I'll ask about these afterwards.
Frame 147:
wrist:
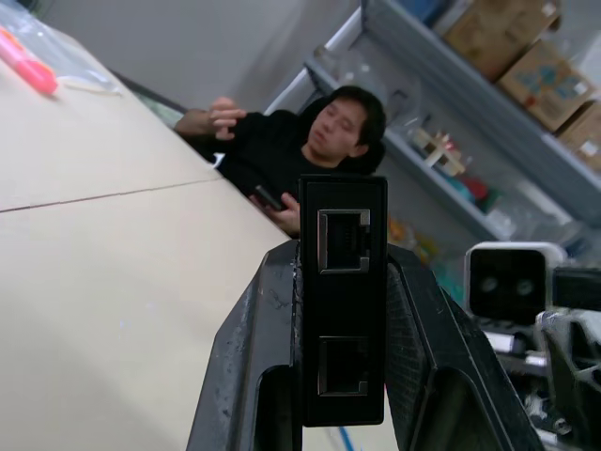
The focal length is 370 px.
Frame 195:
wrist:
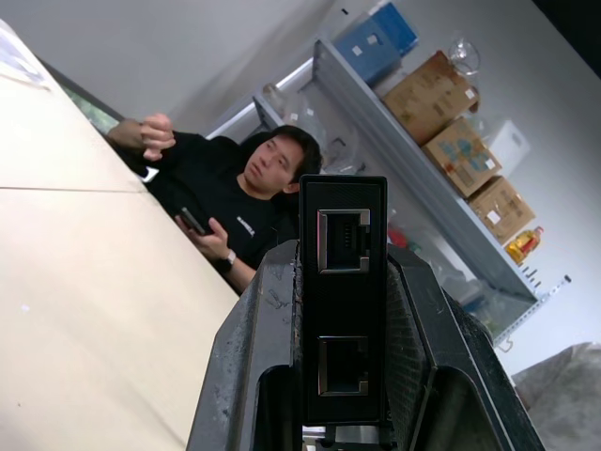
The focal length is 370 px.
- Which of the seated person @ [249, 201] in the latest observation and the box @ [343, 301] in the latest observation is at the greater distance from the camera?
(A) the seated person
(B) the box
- (A) the seated person
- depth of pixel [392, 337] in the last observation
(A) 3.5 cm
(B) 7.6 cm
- (B) 7.6 cm
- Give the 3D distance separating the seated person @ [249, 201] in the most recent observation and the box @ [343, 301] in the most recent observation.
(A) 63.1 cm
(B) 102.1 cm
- (B) 102.1 cm
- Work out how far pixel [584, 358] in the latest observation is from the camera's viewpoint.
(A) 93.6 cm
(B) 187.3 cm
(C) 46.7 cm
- (A) 93.6 cm
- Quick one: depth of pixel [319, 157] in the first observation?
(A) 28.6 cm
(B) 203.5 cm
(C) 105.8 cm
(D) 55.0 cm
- (C) 105.8 cm
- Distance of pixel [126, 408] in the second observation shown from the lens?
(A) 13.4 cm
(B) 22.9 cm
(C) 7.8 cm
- (B) 22.9 cm
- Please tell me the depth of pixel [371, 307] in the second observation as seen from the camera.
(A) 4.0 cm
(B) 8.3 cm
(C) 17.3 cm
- (B) 8.3 cm
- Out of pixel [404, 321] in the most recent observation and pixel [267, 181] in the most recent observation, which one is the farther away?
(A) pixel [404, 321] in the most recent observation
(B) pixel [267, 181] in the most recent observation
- (B) pixel [267, 181] in the most recent observation
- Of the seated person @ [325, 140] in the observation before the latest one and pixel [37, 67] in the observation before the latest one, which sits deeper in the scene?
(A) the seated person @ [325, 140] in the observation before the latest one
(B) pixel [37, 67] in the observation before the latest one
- (A) the seated person @ [325, 140] in the observation before the latest one
